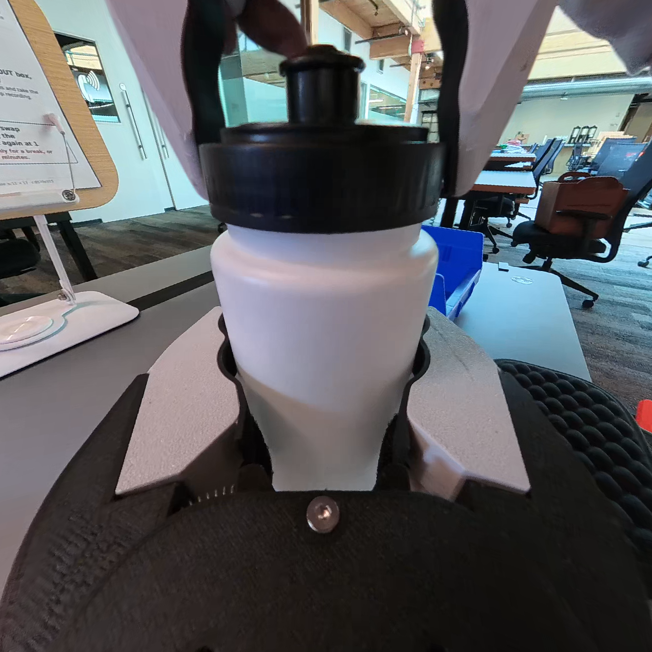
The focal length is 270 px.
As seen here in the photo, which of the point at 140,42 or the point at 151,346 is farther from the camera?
the point at 151,346

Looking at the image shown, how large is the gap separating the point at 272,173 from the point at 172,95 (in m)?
0.041

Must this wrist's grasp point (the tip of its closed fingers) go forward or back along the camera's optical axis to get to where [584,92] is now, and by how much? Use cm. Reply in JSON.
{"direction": "forward", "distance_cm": 484.3}

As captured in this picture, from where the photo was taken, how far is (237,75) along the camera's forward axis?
448.7 centimetres

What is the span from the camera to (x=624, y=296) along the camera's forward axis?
2039mm

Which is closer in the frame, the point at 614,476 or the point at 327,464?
the point at 327,464

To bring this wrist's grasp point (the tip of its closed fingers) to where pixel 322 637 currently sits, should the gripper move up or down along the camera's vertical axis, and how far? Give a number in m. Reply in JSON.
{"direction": "down", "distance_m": 0.052}

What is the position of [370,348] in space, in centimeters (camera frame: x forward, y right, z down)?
(7.4, 1.2, 0.6)

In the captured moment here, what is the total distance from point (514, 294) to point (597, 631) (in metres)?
0.527

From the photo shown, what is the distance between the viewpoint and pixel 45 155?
1.033ft

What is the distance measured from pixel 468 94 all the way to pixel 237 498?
9.8 centimetres

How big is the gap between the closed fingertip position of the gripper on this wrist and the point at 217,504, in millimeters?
104

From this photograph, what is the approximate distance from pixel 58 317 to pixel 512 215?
3.626 meters

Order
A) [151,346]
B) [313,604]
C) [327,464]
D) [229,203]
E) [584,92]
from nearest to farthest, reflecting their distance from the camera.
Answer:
1. [313,604]
2. [229,203]
3. [327,464]
4. [151,346]
5. [584,92]

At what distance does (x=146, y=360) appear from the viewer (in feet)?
1.046

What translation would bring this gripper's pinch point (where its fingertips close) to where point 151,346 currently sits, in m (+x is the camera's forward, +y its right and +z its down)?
(0.198, -0.217, 0.035)

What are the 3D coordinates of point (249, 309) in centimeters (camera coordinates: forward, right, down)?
(7.1, -2.0, -0.4)

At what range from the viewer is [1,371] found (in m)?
0.294

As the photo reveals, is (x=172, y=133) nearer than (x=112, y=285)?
Yes

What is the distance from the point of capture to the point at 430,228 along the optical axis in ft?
1.495

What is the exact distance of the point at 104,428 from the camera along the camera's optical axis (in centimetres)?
6.9

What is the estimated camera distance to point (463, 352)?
0.094m

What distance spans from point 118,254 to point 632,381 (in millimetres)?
3950

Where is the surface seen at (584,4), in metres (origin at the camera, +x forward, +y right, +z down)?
(0.132, 0.125, -0.156)

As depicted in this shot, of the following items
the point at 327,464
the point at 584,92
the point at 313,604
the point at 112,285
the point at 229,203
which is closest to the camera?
the point at 313,604

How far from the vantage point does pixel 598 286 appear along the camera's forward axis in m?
2.172

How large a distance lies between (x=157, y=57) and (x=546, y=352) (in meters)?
0.425
